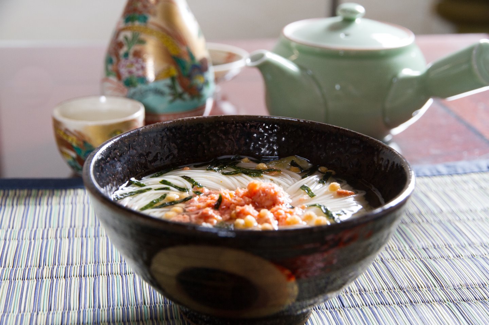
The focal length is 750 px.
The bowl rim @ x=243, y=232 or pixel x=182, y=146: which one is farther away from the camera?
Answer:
Pixel x=182, y=146.
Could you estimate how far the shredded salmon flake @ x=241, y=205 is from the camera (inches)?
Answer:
Roughly 12.9 in.
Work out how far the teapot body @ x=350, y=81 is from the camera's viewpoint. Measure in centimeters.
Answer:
Roughly 48.6 cm.
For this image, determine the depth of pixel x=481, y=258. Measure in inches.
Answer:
Roughly 15.2 in.
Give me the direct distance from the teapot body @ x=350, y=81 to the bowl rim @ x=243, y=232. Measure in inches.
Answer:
Roughly 9.4 in.
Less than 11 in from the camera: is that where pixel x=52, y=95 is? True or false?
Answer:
False.
